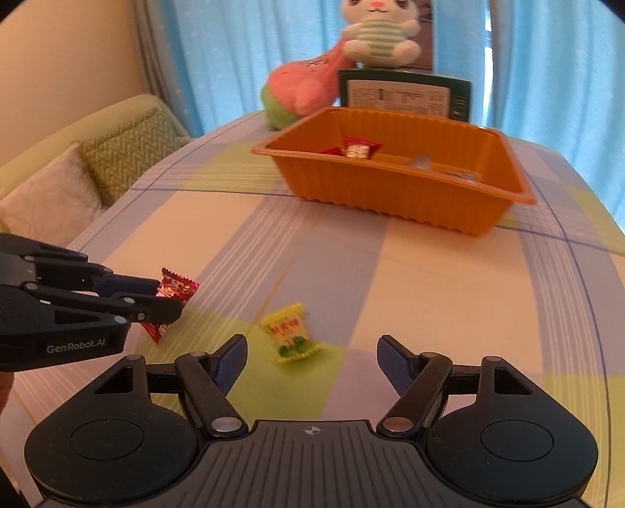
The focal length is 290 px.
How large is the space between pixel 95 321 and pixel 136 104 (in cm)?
134.3

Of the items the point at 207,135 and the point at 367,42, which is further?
the point at 207,135

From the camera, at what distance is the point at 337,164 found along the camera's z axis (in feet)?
0.815

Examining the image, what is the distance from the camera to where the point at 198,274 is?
250 mm

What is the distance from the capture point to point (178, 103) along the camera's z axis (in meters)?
1.152

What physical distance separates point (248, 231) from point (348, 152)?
148mm

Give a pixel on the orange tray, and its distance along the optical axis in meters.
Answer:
[390, 187], 0.248 meters

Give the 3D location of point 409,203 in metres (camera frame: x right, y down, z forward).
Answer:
(0.091, -0.062, 0.254)

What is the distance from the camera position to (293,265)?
9.77 inches

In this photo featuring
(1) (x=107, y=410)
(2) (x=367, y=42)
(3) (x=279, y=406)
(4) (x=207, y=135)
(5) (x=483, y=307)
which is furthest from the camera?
(4) (x=207, y=135)

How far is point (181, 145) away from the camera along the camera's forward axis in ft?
3.550

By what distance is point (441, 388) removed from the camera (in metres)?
0.071

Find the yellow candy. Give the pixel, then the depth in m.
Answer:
(290, 332), 0.186 m

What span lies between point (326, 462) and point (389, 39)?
48.1 cm

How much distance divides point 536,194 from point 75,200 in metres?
1.295

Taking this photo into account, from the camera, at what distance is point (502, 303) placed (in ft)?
0.640

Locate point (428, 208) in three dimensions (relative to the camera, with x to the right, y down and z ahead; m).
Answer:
(0.108, -0.057, 0.248)

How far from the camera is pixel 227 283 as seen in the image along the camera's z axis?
0.785 ft

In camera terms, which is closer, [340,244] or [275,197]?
[340,244]
